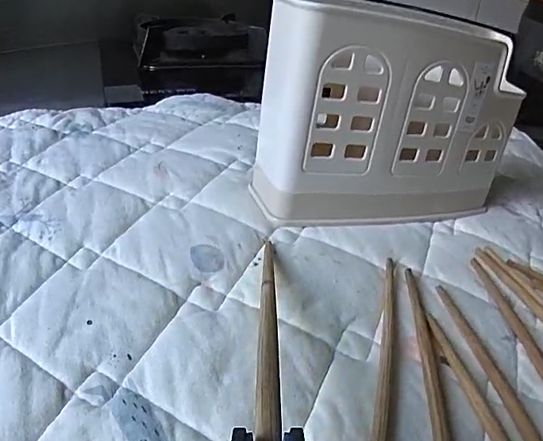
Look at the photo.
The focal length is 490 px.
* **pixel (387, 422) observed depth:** 18.8 cm
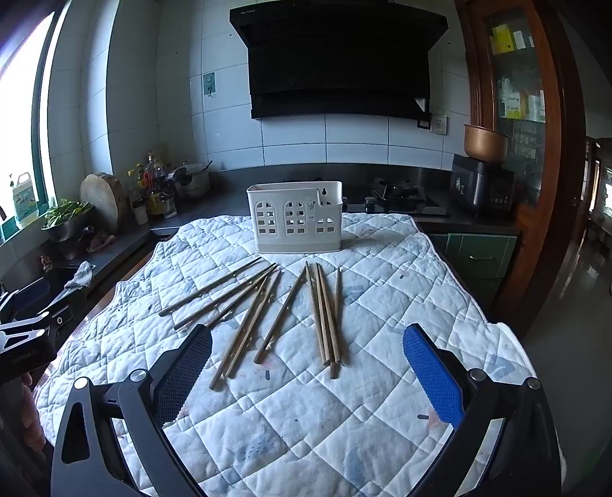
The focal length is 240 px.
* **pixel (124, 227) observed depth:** 85.8 cm
